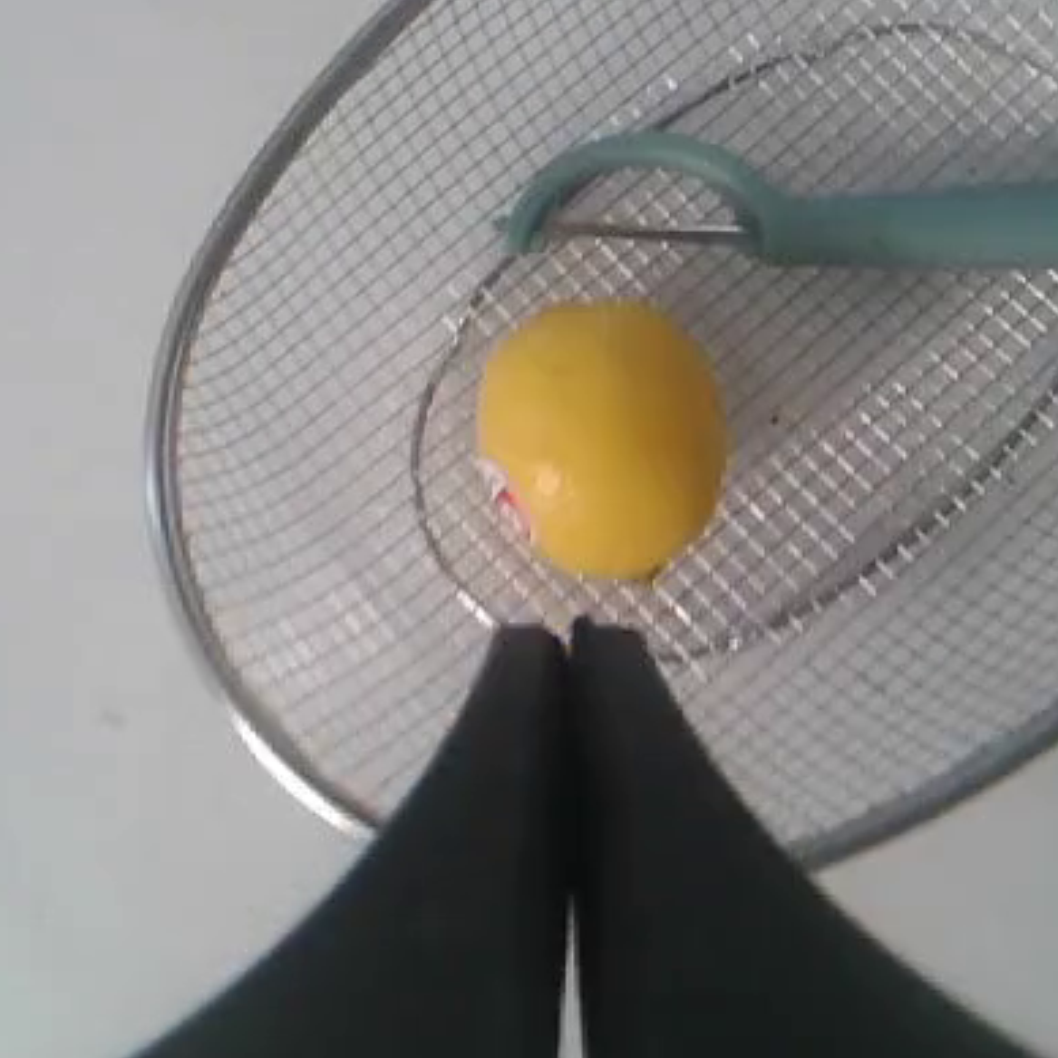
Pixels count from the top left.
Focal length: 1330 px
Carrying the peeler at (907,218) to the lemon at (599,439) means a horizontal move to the left in the frame.
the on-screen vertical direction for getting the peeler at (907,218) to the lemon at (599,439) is down
